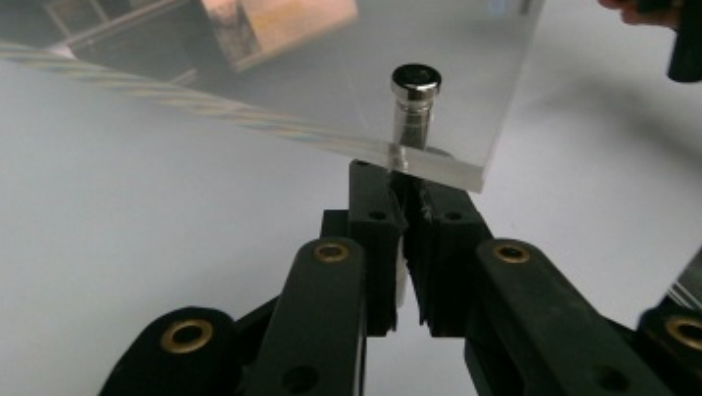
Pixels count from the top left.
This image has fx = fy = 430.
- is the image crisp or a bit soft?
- It's a bit soft and low-res, though the main shapes are still readable.
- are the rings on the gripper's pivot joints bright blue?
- No, the rings at the pivot joints are brass-coloured.
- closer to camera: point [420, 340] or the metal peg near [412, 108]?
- The metal peg near [412, 108].
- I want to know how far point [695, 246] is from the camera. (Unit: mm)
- 231 mm.
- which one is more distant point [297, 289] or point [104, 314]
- Point [104, 314].
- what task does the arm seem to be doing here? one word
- Insertion
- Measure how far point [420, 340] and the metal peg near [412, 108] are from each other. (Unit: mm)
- 93 mm.
